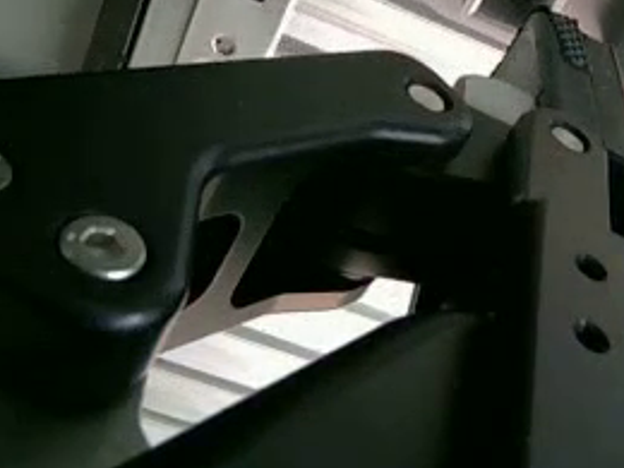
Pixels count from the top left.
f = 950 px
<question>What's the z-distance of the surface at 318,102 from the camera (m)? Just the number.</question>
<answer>0.107</answer>
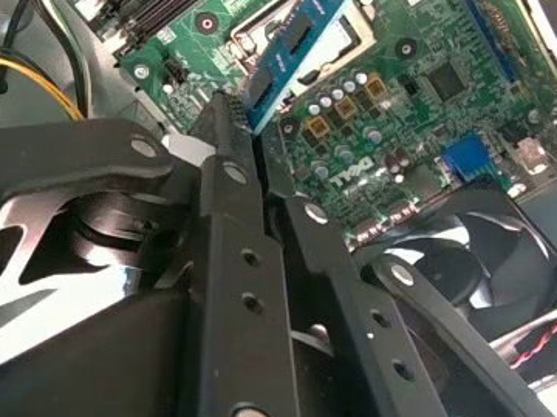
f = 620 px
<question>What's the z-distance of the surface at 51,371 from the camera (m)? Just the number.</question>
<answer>0.068</answer>
